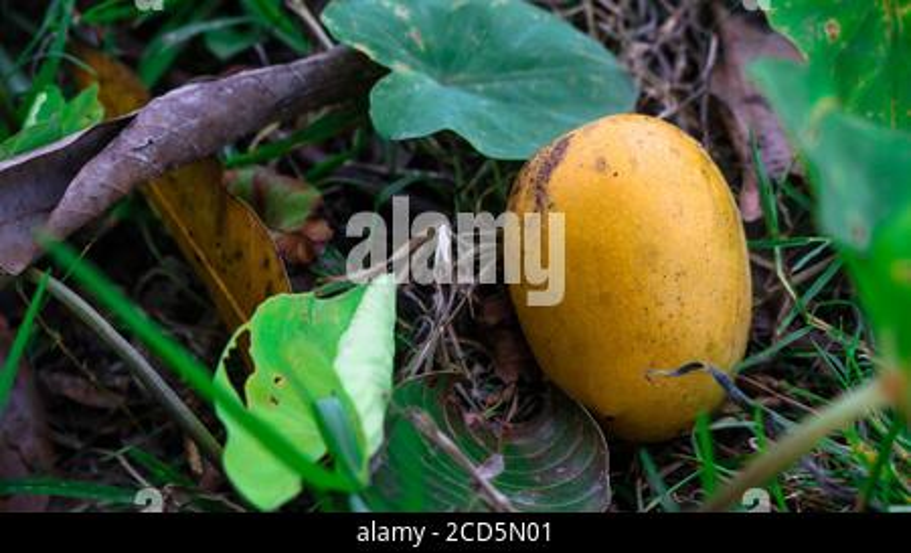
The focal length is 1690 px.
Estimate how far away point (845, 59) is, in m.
0.547
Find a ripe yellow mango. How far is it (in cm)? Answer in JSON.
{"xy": [636, 274], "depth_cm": 50.7}
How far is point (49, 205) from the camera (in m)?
0.532
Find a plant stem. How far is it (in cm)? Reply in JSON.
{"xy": [136, 365], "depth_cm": 51.3}
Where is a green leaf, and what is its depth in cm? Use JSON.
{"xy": [523, 450], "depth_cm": 53.1}
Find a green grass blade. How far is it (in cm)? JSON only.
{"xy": [189, 367], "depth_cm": 42.1}
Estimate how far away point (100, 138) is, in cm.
54.4
